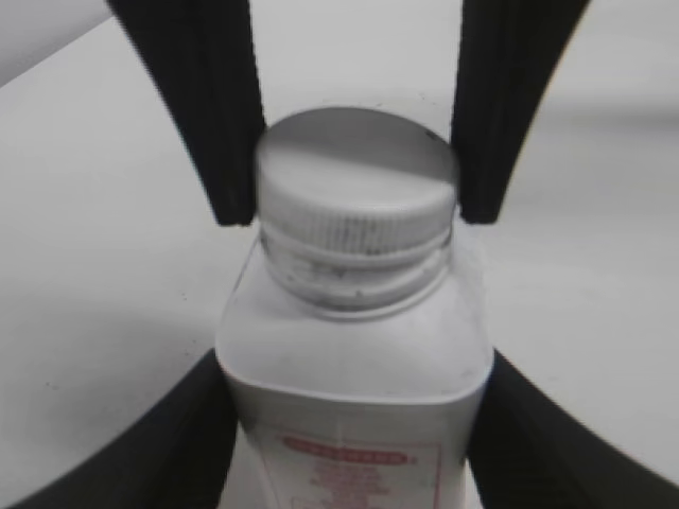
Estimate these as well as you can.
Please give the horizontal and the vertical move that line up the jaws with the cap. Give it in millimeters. right by 0 millimetres, up by 55 millimetres
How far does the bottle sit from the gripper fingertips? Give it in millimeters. 33 millimetres
